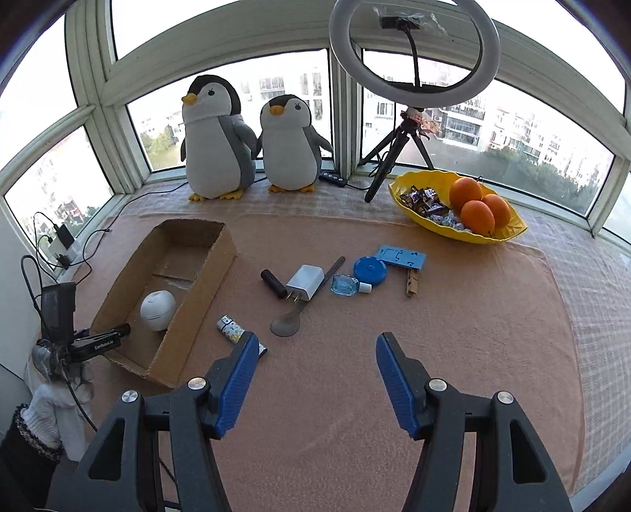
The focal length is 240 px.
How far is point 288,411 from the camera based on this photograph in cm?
24.7

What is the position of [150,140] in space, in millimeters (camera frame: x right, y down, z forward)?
(-544, -435, 567)

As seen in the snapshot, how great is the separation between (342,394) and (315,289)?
14.6 cm

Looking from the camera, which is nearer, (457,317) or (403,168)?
(457,317)

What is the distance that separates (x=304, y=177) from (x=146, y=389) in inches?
19.20

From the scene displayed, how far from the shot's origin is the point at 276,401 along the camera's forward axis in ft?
0.840

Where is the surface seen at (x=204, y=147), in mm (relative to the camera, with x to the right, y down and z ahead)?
(-246, -276, 439)

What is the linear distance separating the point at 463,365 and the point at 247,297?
0.319m

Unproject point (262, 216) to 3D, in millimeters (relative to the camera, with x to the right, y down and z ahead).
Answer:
(-107, -115, 468)

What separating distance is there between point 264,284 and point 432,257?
278 mm

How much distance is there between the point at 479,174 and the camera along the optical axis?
496 mm

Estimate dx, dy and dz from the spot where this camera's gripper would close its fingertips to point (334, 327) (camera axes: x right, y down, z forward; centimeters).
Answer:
(2.2, 3.4, 18.4)

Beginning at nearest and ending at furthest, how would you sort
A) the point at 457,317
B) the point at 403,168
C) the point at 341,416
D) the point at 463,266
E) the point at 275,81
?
the point at 341,416 → the point at 457,317 → the point at 463,266 → the point at 275,81 → the point at 403,168

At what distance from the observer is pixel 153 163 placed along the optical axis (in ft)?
2.102

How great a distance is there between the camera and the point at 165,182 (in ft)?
2.098

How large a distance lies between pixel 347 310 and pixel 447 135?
1.562 ft

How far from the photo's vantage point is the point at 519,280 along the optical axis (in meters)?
0.332

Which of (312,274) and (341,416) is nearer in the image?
(341,416)

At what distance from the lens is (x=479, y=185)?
401mm

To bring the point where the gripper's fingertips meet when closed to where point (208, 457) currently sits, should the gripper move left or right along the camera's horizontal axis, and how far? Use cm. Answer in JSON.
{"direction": "left", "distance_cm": 2.9}

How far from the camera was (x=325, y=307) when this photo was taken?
33.3cm

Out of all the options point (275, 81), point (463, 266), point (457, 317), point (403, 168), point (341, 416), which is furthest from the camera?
point (403, 168)

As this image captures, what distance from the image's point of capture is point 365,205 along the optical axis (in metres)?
0.475

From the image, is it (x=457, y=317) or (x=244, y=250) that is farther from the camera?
(x=244, y=250)

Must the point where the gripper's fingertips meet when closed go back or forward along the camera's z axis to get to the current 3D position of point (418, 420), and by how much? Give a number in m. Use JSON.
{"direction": "back", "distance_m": 0.067}

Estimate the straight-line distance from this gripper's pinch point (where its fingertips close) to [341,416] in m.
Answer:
0.169

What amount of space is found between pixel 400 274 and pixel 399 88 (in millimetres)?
314
